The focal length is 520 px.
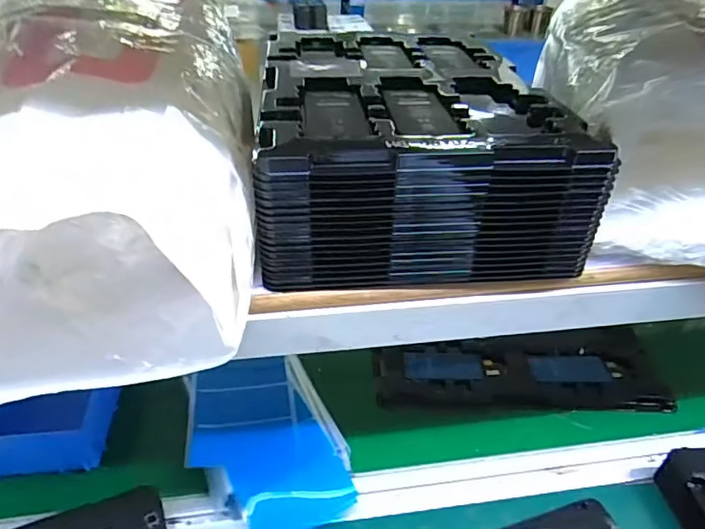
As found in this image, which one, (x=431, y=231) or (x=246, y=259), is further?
(x=431, y=231)

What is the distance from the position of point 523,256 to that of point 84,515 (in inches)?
15.66

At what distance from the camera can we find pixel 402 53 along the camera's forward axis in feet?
1.670

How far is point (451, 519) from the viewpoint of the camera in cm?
46.2

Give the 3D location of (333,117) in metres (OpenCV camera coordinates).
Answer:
(-0.013, -0.104, 0.367)

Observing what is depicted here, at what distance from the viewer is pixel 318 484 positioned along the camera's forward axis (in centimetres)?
45.1

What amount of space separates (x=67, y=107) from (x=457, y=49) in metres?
0.387

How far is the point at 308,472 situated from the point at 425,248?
0.235 meters

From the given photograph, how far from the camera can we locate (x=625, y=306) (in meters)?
0.404

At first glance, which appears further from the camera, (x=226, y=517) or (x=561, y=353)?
(x=561, y=353)

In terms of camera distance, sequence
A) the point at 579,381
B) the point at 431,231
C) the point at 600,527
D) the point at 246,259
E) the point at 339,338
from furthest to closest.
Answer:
the point at 579,381 → the point at 600,527 → the point at 339,338 → the point at 431,231 → the point at 246,259

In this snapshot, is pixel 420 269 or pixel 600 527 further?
pixel 600 527

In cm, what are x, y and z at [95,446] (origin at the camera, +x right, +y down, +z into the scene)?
(-24.4, 17.3, 49.3)

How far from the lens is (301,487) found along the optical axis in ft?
1.468

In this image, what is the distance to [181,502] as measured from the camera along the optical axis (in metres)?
0.481

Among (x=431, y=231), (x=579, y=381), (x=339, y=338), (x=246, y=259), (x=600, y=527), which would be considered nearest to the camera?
(x=246, y=259)

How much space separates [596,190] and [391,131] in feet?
0.460

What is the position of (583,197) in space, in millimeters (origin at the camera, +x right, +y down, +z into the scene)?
(153, -45, 345)

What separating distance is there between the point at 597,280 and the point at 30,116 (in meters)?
0.382

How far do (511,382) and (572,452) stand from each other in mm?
102

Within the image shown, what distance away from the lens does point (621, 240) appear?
383mm

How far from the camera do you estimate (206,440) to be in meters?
0.473

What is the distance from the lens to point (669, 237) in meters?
0.379
